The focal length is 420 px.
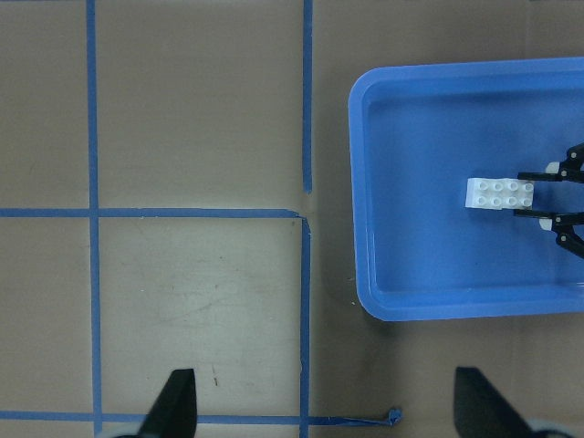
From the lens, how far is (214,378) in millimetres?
490

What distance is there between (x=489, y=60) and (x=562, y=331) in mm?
316

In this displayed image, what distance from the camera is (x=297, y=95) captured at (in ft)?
1.541

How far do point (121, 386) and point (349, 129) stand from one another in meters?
0.395

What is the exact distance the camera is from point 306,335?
48.5 cm

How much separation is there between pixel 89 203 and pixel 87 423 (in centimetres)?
25.9

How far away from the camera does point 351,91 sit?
17.18 inches

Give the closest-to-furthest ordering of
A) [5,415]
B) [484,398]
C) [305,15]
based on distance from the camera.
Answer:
[484,398], [305,15], [5,415]

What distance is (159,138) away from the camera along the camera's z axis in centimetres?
47.6

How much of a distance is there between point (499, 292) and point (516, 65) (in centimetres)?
24.2

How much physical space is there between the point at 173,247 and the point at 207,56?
0.218m

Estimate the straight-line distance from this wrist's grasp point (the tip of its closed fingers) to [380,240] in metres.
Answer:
0.328

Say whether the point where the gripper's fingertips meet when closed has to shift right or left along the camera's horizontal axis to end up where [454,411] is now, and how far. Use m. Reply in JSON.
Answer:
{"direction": "right", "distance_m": 0.043}

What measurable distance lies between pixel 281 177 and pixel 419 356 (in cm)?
25.7

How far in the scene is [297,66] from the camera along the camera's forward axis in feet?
1.535

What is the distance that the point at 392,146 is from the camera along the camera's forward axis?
469mm

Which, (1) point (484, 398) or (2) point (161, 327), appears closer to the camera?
(1) point (484, 398)

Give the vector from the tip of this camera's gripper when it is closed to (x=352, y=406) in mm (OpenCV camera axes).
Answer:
(55, 157, 329)

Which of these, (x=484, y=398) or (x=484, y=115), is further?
(x=484, y=115)

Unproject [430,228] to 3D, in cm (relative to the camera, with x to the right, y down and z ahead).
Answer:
(15.2, 0.9, 47.4)

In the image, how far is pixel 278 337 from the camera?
486 mm

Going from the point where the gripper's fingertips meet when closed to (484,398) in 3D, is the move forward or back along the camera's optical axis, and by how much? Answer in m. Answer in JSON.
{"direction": "back", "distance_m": 0.037}

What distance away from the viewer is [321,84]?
46.9 centimetres

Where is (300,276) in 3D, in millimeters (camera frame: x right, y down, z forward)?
(7, 63, 481)

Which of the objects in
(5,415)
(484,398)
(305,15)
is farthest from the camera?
(5,415)

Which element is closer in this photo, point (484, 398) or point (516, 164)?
point (484, 398)

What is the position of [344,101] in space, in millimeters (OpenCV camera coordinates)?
(55, -132, 469)
